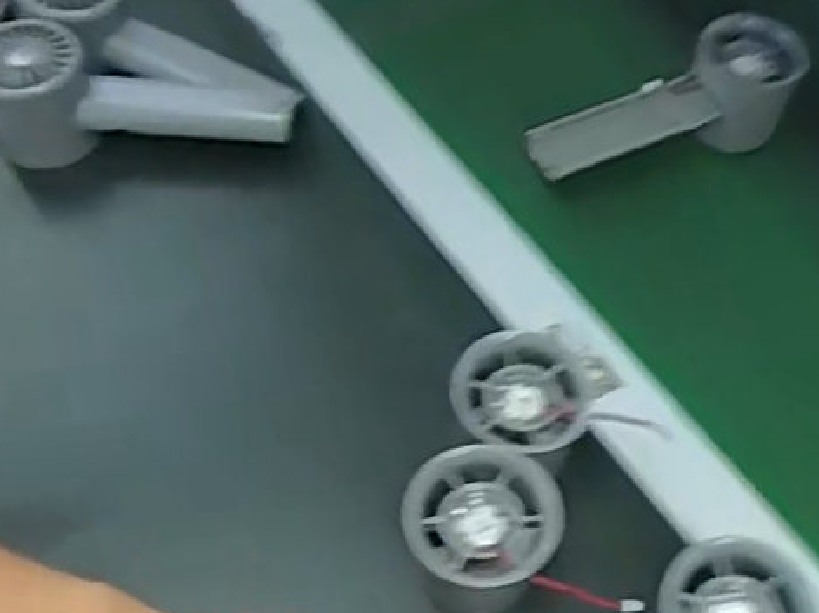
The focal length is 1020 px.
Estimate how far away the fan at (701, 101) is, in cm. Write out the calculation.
Edges: (547, 180), (795, 32)
True span ≈ 16.1 cm
Span in the image = sqrt((795 - 547)^2 + (180 - 32)^2) = 289 px
Depth = focal length * true span / span in the image = 1020 * 16.1 / 289 = 56.8 cm
